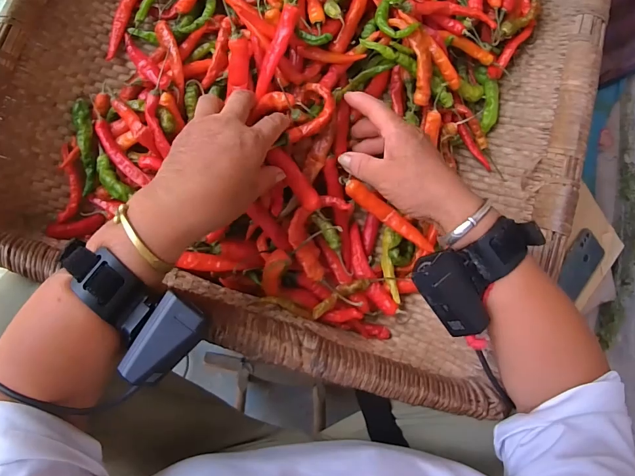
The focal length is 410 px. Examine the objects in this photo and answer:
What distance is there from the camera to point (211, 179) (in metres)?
0.26

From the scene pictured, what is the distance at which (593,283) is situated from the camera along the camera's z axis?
62.7cm

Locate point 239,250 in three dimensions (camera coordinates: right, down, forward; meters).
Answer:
(-0.071, 0.012, 0.363)

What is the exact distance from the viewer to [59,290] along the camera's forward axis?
0.21m

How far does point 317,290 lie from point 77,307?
229mm

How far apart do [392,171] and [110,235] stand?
0.676ft

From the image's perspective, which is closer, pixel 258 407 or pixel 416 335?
pixel 416 335

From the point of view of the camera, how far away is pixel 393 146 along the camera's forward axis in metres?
0.30

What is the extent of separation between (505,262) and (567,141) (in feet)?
0.55

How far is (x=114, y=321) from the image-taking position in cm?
22.9

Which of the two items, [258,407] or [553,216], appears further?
[258,407]

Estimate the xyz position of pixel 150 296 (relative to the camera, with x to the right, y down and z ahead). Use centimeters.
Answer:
(-10.9, 4.0, 24.7)

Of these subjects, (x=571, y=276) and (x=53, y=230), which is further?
(x=571, y=276)

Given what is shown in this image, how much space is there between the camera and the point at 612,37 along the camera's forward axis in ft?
1.86

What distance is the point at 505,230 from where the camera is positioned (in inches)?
10.83

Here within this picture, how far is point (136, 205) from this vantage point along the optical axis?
0.801 ft

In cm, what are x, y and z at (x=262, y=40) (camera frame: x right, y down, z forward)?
(-4.9, -17.1, 32.0)

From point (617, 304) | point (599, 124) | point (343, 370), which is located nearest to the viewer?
point (343, 370)

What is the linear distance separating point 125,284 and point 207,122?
131mm

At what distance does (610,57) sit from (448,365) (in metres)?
0.69

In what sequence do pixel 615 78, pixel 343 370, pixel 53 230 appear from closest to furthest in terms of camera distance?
pixel 343 370
pixel 53 230
pixel 615 78

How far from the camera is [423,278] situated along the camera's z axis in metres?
0.27

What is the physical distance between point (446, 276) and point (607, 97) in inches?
26.08
